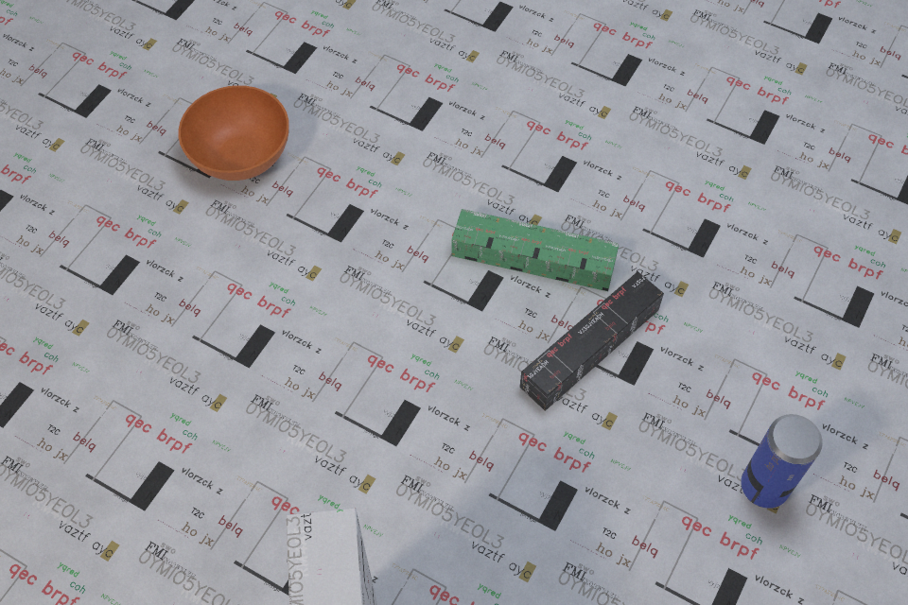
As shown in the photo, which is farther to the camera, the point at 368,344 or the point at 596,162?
the point at 596,162

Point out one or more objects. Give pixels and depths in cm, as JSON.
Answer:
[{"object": "box", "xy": [534, 250], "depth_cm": 135.0}, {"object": "bowl", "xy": [234, 132], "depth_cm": 148.0}]

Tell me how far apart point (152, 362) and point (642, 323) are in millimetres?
568

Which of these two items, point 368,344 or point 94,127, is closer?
point 368,344

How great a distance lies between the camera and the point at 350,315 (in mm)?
1351

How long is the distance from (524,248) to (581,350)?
5.88 inches

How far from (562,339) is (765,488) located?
270 mm

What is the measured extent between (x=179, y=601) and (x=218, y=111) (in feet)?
2.045

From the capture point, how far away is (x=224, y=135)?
1477 millimetres

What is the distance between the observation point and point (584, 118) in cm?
149.6

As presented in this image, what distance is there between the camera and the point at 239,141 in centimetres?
147.4

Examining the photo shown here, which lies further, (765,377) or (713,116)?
(713,116)

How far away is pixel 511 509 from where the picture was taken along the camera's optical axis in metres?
1.231

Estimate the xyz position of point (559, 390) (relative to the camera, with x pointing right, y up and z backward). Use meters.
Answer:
(0.117, -0.098, -1.275)

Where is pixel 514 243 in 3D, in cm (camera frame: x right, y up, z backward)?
(7.1, 7.0, -135.5)

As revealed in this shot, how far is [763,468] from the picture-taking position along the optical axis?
1162mm

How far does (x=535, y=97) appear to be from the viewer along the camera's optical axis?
59.60 inches

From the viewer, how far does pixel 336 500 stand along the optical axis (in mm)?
1237
